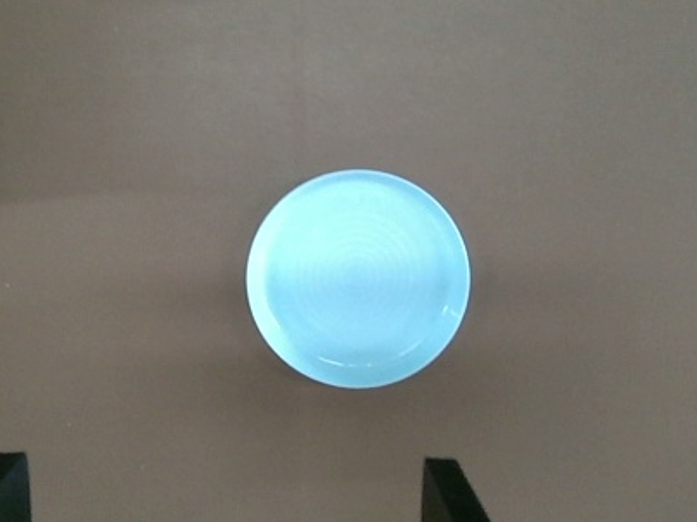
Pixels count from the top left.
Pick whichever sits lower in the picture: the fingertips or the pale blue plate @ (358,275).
The fingertips are lower in the picture.
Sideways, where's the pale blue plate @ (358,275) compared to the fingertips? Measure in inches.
Should be 3.3 inches right.
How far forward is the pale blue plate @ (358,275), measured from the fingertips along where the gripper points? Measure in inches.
The pale blue plate @ (358,275): 16.0 inches.
